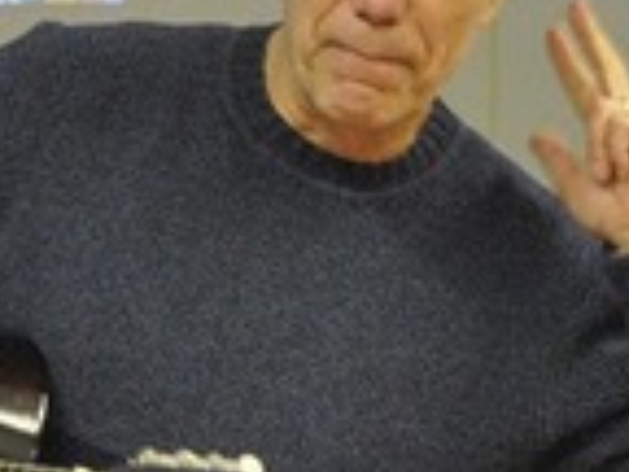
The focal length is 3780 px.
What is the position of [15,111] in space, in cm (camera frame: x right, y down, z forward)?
(-22, -9, 282)

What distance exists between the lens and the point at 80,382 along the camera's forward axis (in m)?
2.74

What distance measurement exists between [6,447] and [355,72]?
14.4 inches

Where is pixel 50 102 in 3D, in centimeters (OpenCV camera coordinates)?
(-20, -10, 282)

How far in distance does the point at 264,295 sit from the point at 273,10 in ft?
10.8

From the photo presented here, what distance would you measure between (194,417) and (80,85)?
0.29 metres

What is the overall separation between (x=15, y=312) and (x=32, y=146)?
12 cm

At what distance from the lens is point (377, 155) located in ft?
8.95

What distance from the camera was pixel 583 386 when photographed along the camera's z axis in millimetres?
2681

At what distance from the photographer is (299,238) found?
2.71 meters

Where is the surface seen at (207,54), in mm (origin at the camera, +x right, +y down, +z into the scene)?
(-79, -135, 2816)

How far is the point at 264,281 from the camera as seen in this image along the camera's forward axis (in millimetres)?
2704

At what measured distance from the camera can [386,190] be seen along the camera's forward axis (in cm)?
273

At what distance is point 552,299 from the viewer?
2697 millimetres

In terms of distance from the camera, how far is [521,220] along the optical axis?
8.94 ft

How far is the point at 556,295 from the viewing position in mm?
2697

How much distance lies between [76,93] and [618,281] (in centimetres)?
48
